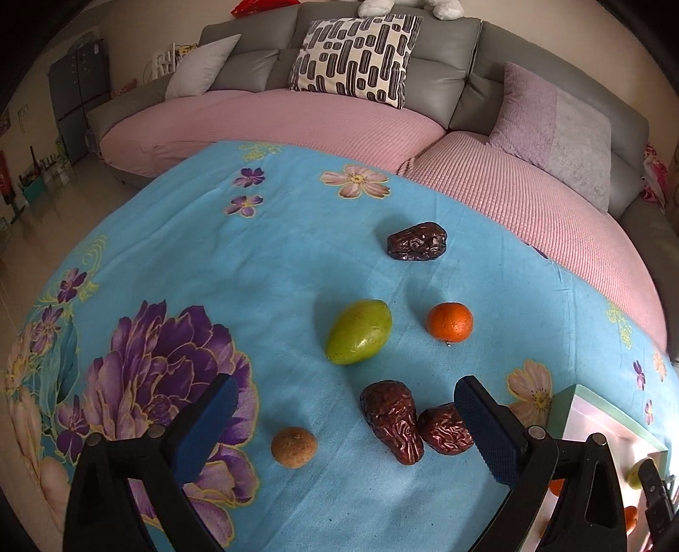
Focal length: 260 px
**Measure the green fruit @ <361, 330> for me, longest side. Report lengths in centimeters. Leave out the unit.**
5.2

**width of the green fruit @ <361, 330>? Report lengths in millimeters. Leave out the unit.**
34

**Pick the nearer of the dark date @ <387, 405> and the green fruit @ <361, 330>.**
dark date

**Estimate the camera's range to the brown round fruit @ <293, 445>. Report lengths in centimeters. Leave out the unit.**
12.3

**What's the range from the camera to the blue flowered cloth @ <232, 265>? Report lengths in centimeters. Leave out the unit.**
21.4

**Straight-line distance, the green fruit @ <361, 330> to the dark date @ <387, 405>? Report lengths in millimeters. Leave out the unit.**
49

